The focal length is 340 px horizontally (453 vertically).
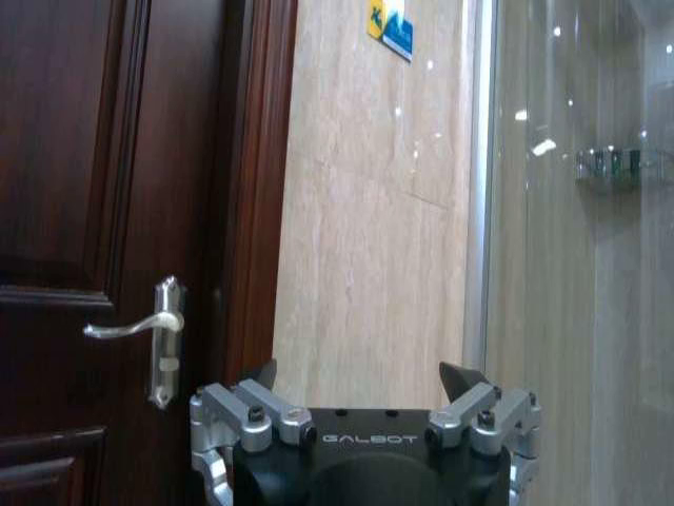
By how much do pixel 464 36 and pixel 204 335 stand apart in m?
0.773

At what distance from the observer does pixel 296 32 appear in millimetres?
532

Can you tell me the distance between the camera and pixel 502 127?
0.831 meters

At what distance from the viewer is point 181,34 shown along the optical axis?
53.3 centimetres

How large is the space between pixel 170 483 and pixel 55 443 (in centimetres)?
15.0

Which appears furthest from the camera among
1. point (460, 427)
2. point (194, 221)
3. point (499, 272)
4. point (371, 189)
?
point (499, 272)

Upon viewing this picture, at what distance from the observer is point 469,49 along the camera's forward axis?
2.770 ft

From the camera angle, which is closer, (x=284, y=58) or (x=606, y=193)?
(x=284, y=58)

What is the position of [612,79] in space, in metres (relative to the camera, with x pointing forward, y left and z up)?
(1.337, -1.044, 0.514)

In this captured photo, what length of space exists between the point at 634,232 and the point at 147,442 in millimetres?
1550

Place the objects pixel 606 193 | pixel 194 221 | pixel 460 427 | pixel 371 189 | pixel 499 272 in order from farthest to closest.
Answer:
1. pixel 606 193
2. pixel 499 272
3. pixel 371 189
4. pixel 194 221
5. pixel 460 427

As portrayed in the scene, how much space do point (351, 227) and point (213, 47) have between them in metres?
0.319

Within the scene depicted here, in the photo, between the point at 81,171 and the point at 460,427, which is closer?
the point at 460,427

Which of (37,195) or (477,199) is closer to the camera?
(37,195)

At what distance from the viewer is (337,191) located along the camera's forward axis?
591mm

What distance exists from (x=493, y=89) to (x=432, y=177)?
0.265 metres

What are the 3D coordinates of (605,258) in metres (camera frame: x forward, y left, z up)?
(1.290, -0.982, -0.011)

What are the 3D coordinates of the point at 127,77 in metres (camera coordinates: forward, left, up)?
(0.489, 0.314, 0.192)

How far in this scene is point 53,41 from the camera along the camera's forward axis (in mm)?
441

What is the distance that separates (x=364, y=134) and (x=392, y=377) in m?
0.348

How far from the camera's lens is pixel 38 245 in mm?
429

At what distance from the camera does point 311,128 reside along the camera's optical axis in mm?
564

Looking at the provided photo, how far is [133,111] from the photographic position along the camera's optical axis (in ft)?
1.612
